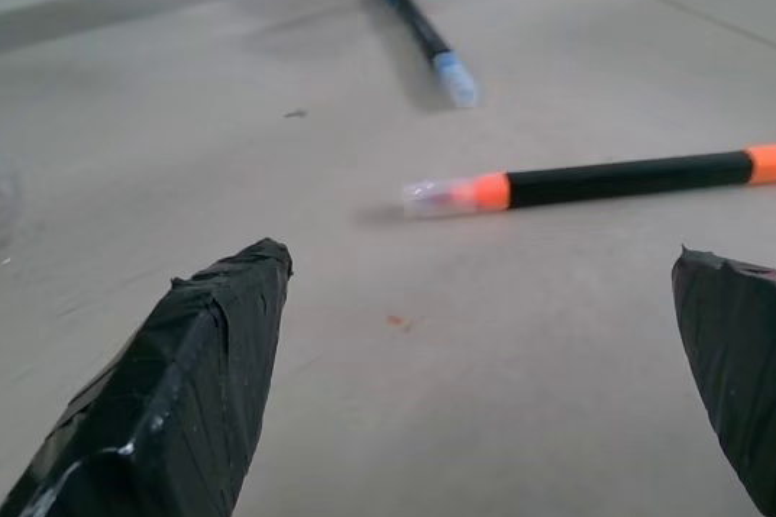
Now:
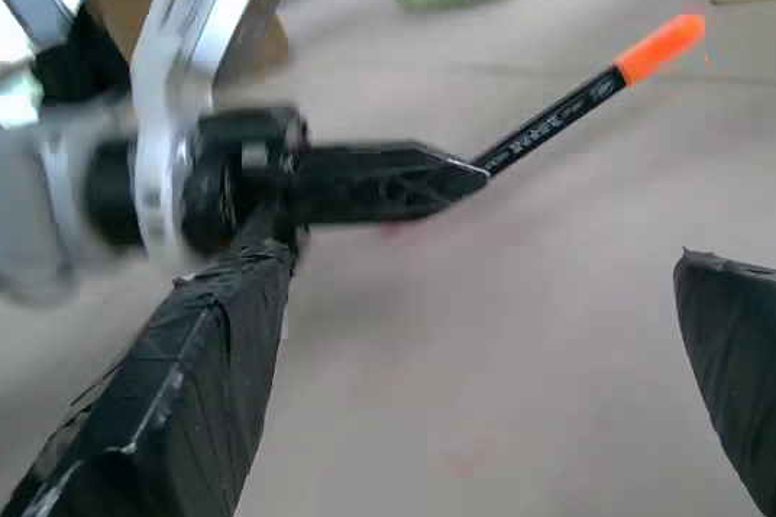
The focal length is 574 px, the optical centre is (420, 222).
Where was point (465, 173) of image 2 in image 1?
moved
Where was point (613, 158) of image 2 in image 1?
[679, 96]
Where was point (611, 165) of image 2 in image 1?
[674, 103]
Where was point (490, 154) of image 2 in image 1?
moved
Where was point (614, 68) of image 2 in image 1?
moved
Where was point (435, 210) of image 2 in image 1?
moved
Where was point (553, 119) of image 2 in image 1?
moved
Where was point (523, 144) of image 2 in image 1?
moved
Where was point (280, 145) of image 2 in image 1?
moved
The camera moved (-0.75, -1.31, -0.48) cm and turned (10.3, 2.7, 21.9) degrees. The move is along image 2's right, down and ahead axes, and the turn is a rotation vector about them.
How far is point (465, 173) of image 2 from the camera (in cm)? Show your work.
Same point in image 1: it moved, so can't triangulate
Depth ≈ 19.2 cm
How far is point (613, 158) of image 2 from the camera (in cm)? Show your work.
Same point in image 1: (679, 96)
Lens distortion: small
Corrected for the turn = (679, 96) rotated by (-10.3, -2.7, -21.9) degrees = (596, 123)
Disparity in y = 123 − 158 = -35 px
Pixels from centre = 123 − 222 = -99 px
Depth = (focal length × move down − pixels from centre × move ahead) ÷ disparity = (574 × (-1.31) − (-99) × (-0.48)) ÷ (-35) = (-751.94 − 47.52) ÷ (-35) = -799.46 ÷ (-35) = 22.8 cm
